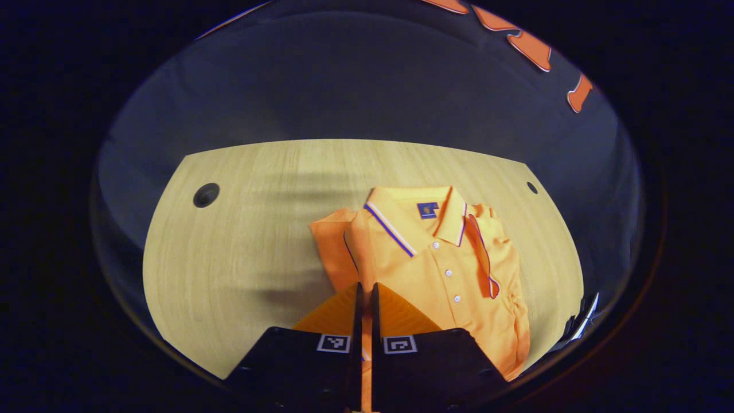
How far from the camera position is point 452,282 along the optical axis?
21.1cm

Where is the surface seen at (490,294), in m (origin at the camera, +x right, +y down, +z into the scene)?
(0.183, 0.140, 0.198)

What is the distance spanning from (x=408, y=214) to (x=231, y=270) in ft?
0.848

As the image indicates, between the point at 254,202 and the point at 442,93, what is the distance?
388mm

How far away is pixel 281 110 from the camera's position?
25.6cm

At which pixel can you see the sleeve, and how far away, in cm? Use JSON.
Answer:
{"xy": [335, 246], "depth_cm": 21.9}

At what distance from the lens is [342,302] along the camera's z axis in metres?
0.113

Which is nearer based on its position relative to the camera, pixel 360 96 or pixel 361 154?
pixel 360 96

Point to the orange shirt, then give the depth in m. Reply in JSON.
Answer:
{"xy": [452, 275], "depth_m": 0.217}

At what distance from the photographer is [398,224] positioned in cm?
25.1

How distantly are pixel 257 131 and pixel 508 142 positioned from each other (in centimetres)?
64.0

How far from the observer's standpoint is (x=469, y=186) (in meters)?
0.337

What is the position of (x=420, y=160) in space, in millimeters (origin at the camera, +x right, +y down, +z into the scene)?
(110, -117, 350)

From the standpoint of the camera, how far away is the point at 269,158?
0.288 metres

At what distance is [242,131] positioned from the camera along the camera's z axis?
0.884ft

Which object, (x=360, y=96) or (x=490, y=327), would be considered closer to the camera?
(x=490, y=327)

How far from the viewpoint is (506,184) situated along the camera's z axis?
0.375 metres

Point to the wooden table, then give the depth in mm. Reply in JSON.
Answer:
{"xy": [241, 240], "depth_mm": 198}

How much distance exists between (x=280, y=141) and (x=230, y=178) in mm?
136

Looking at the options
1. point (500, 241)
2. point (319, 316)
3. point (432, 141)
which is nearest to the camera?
point (319, 316)
